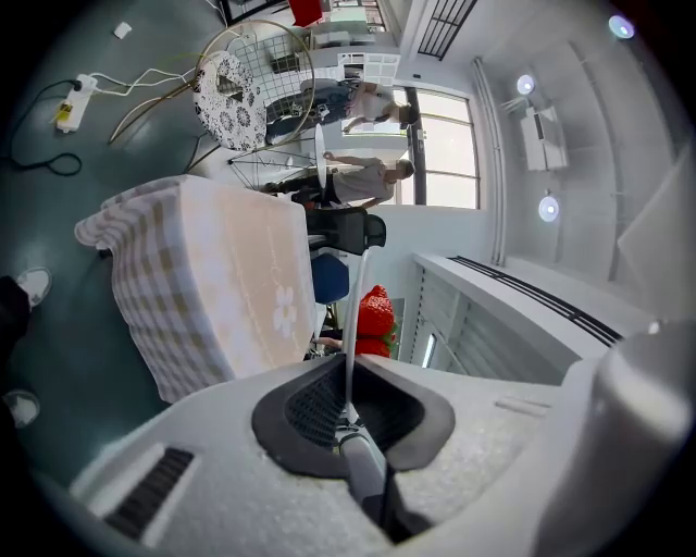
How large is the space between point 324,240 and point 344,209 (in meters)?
0.344

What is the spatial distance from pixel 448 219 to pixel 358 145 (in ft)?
8.910

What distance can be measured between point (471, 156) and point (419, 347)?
5.544 m

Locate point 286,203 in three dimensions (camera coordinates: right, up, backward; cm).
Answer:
(-21.0, 24.3, -51.5)

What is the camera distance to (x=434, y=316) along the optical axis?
3.345 metres

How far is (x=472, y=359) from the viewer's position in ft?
6.356

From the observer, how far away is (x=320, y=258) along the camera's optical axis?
1.372 meters

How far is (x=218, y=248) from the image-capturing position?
0.229m

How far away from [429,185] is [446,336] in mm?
3532

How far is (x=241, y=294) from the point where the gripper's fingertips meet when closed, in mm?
287

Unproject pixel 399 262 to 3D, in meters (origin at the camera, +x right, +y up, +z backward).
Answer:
(1.263, 0.306, -3.916)

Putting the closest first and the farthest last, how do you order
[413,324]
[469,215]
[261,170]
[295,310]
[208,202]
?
1. [208,202]
2. [295,310]
3. [261,170]
4. [469,215]
5. [413,324]

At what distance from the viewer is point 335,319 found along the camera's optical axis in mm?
3694

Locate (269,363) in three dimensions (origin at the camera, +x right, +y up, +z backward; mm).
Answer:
(-202, -227, -366)

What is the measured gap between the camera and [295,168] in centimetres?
221.7

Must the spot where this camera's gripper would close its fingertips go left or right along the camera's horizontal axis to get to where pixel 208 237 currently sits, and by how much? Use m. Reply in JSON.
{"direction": "left", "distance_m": 0.225}

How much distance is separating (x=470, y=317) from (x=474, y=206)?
3.447m

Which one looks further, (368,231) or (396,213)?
(396,213)

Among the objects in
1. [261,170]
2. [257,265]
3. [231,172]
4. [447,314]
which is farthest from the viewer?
[447,314]

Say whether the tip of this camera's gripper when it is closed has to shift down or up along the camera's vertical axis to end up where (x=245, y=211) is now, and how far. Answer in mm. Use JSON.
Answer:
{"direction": "up", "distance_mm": 188}

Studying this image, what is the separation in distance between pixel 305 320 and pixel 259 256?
1.296 feet

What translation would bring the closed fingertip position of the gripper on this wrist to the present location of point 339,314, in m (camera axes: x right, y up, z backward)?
(-0.225, -0.987, -4.095)

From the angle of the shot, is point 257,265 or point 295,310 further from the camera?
point 295,310

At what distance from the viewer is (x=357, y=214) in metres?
1.143

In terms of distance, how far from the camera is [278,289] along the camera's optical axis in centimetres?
46.5

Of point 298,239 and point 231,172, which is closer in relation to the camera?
point 298,239

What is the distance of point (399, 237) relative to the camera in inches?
146.79
